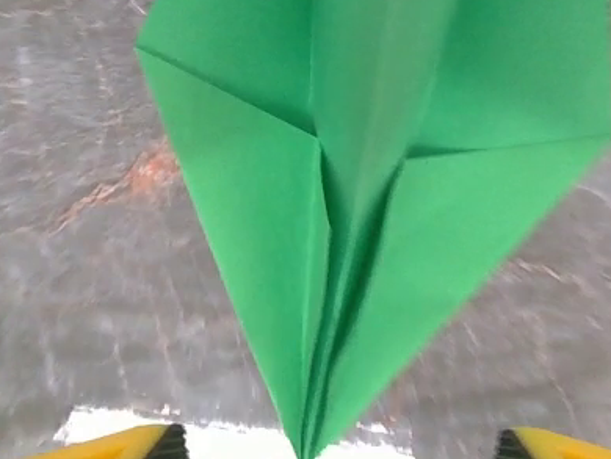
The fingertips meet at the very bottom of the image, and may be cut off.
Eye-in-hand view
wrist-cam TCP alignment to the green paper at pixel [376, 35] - 0.8 centimeters to the right / 5.1 centimeters up.
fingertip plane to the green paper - 7.1 centimeters.
